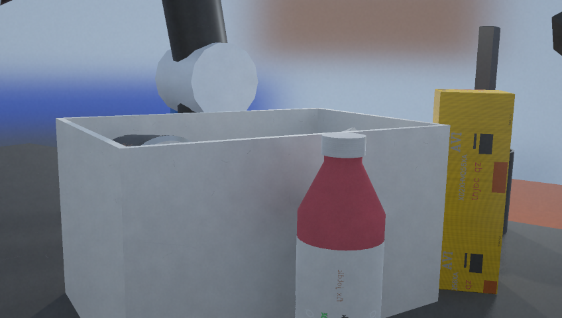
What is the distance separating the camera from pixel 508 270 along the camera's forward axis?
0.61 meters

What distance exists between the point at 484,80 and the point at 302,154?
85.03 inches

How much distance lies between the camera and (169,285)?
37.1 cm

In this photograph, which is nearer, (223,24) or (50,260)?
(50,260)

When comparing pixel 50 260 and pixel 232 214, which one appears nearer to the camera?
pixel 232 214

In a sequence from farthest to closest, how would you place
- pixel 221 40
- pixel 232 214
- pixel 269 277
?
pixel 221 40
pixel 269 277
pixel 232 214

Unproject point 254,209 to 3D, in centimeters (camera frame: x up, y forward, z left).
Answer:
(-3.6, 39.8, 1.9)

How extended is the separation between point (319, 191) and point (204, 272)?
3.95 inches

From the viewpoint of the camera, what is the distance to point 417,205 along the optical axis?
49.1 cm

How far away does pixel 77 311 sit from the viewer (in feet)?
1.61

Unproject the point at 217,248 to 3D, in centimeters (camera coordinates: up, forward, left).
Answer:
(-6.3, 38.7, 4.5)

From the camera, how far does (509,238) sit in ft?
2.36

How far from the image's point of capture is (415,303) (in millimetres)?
510

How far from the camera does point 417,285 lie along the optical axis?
50.8 centimetres

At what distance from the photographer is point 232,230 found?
0.39m

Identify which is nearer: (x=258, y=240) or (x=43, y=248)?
(x=258, y=240)

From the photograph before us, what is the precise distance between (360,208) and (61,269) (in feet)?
1.25

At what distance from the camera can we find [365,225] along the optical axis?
35.4cm

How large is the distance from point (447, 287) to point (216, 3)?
0.41m

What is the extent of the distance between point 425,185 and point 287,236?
149mm

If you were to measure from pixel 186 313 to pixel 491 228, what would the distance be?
313 mm

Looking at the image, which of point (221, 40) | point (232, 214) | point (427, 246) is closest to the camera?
point (232, 214)

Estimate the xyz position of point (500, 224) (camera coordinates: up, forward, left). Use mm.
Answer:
(-63, 532, -212)
